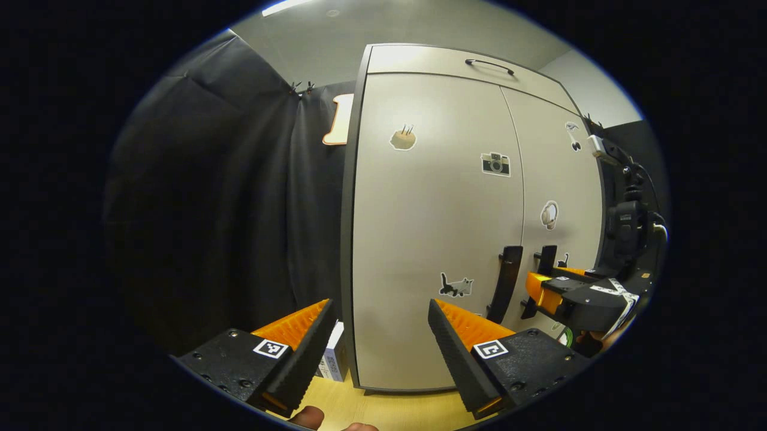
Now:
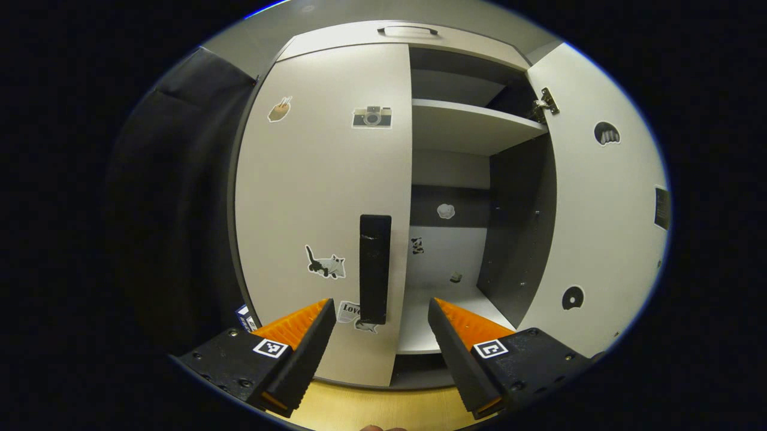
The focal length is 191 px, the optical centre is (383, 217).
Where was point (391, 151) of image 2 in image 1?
[513, 197]
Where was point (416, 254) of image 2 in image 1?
hidden
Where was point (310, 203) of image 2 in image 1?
[450, 236]
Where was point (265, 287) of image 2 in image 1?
[379, 314]
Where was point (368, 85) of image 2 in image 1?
[487, 132]
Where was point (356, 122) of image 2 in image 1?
[485, 167]
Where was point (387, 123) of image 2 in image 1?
[507, 171]
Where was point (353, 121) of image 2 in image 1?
[482, 166]
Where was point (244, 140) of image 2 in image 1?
[358, 163]
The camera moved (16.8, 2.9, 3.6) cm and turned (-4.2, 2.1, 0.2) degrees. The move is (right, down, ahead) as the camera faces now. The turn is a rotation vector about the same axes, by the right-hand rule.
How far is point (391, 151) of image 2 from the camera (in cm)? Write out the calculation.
Match in image 1: (513, 197)
Lens distortion: too large to triangulate
Depth by eye ≈ 19.9 cm
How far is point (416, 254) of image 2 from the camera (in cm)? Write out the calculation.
Match in image 1: hidden, so can't triangulate
Depth by eye ≈ 52.7 cm
